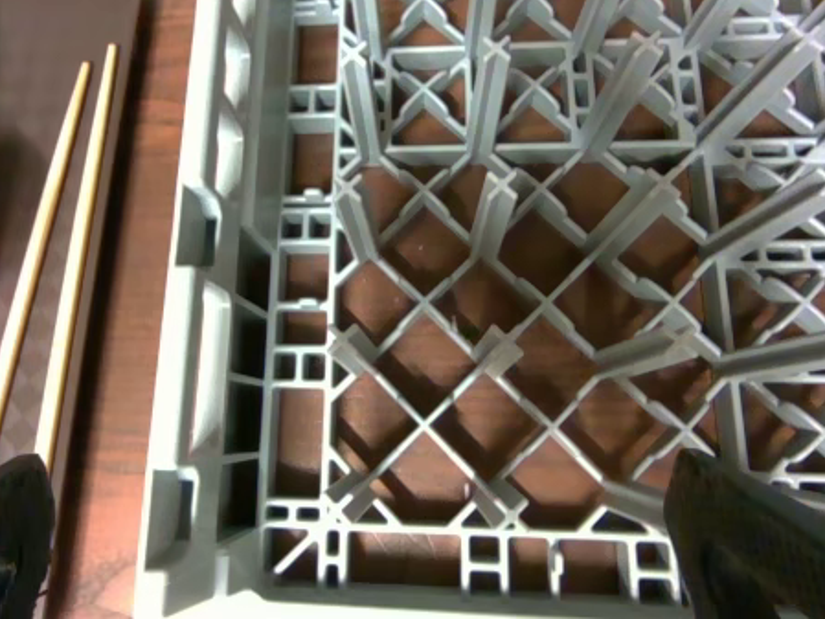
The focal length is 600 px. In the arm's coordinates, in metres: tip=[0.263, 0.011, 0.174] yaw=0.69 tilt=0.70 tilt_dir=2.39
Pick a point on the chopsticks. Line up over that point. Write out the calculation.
Chopsticks: pixel (70, 270)
Spot straight below the gripper: (407, 469)
Error right in the picture ≈ -0.168 m
Error up in the picture ≈ 0.095 m
Picture right, in the arm's axes = (cos(yaw), sin(yaw)) = (cos(0.69), sin(0.69)) = (0.771, 0.637)
Picture up, in the arm's axes = (-sin(yaw), cos(yaw)) = (-0.637, 0.771)
Move = error right × picture right + error up × picture up = -0.168 × (0.771, 0.637) + 0.095 × (-0.637, 0.771) = (-0.190, -0.034) m
Target = tip + move = (0.263, 0.011) + (-0.190, -0.034) = (0.073, -0.023) m
Distance to move = √((-0.190)² + (-0.034)²) = 0.193 m
Lined up before the move (within 0.02 m)? 0.193 ≥ 0.02, so no
